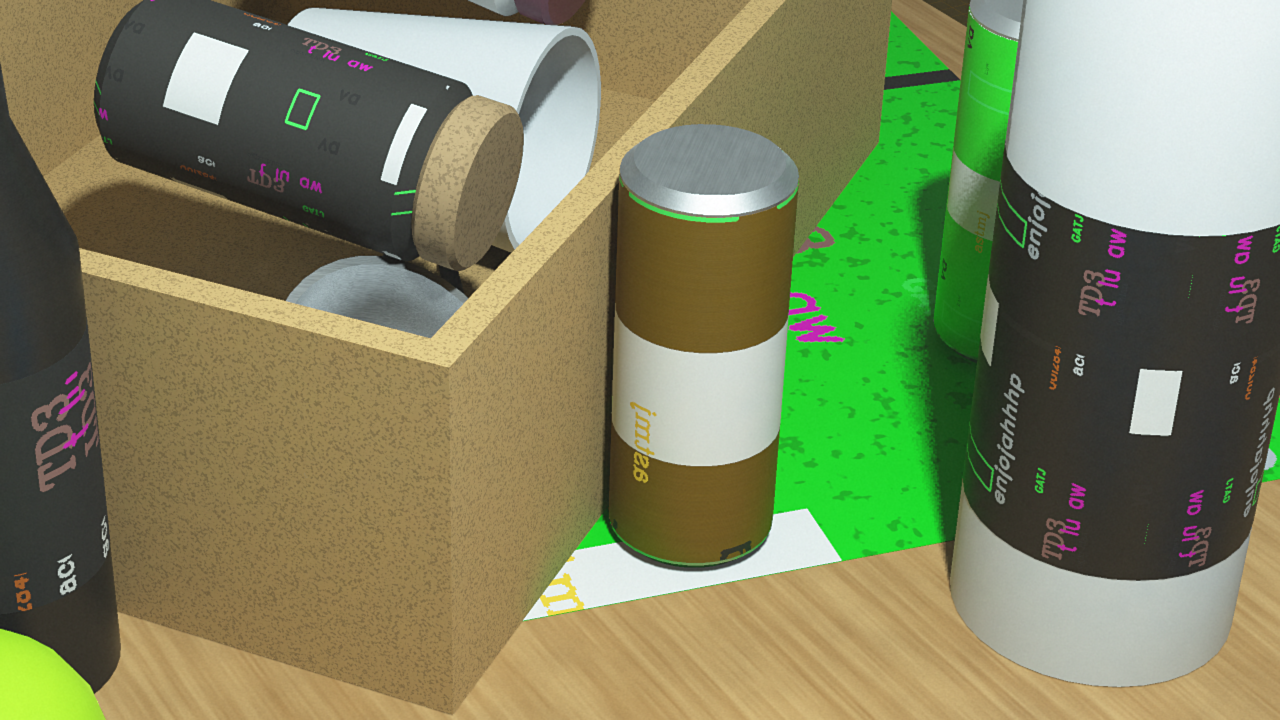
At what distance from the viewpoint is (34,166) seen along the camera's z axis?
25.29 inches

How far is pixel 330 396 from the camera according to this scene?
66.8cm

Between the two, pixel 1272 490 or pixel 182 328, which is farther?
pixel 1272 490

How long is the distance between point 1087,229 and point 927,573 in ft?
0.525

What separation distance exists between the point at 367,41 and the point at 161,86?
0.133 meters

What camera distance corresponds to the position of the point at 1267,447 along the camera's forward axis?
2.347 feet

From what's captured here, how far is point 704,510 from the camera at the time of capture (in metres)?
0.757

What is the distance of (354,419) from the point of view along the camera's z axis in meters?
0.669

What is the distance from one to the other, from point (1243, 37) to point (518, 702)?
0.918ft

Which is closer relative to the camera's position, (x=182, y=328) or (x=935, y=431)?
(x=182, y=328)

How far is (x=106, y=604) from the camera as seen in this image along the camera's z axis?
70.9 centimetres

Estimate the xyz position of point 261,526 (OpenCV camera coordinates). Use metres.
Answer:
(-0.109, 0.048, 0.704)

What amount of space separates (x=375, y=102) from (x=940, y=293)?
22.8cm

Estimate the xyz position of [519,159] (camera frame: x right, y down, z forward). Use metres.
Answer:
(-0.040, -0.066, 0.810)

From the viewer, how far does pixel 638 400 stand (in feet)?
2.441

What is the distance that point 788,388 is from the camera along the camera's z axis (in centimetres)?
86.3

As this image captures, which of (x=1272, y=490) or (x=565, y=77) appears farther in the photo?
(x=565, y=77)

